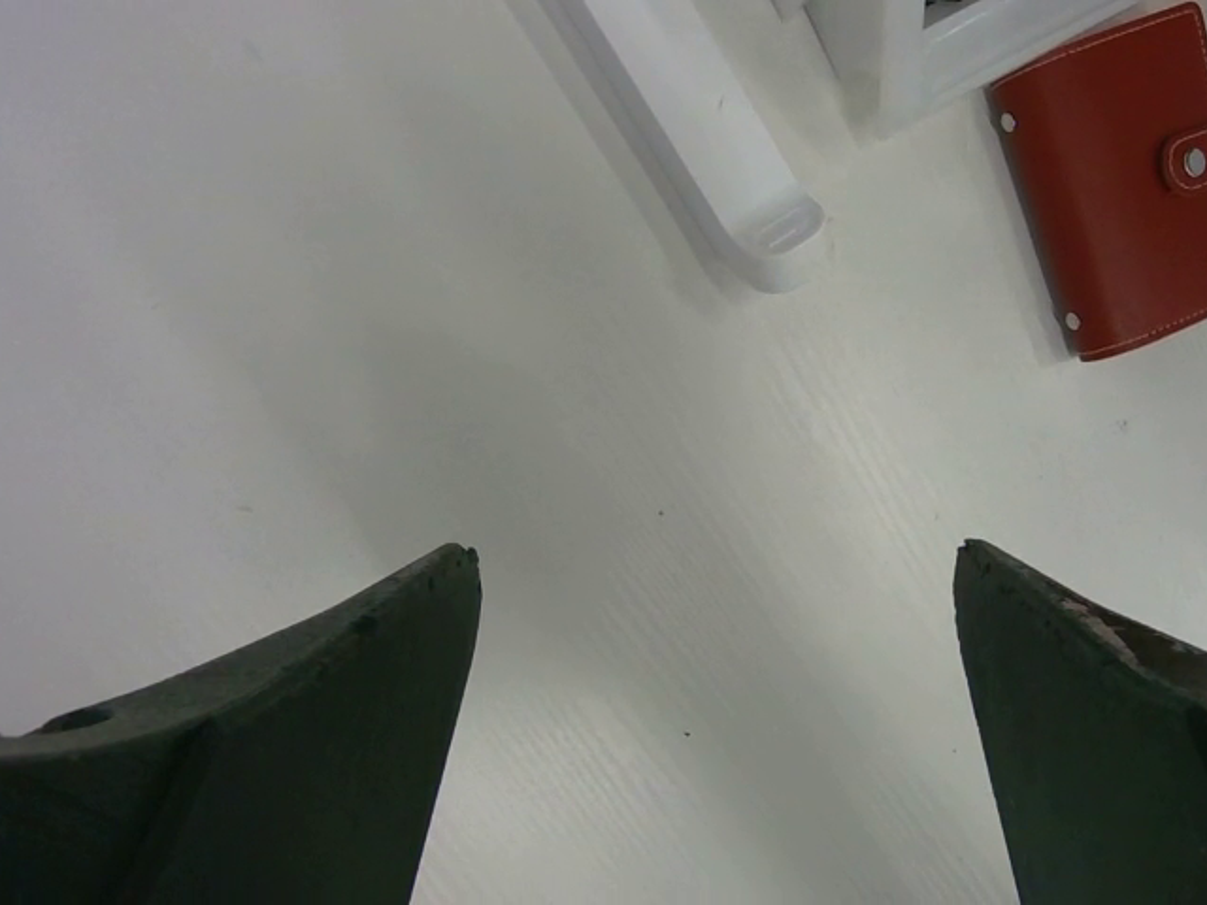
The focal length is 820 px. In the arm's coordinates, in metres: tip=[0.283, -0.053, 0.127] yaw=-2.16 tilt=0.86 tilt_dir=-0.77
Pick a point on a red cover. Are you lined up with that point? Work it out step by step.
Red cover: pixel (1107, 108)
Where the gripper would land, going straight down: (643, 497)
Gap right in the image: about 0.153 m
Gap up in the image: about 0.127 m
Image right, in the arm's axes = (cos(yaw), sin(yaw)) = (cos(-2.16), sin(-2.16)) = (-0.556, -0.831)
Image up, in the arm's axes = (-sin(yaw), cos(yaw)) = (0.831, -0.556)
Move = gap right * image right + gap up * image up = 0.153 * (-0.556, -0.831) + 0.127 * (0.831, -0.556) = (0.020, -0.198) m
Target = tip + move = (0.283, -0.053) + (0.020, -0.198) = (0.303, -0.251) m
Length of the move = sqrt(0.020^2 + (-0.198)^2) = 0.199 m
Lined up (within 0.02 m)? 0.199 >= 0.02, so no
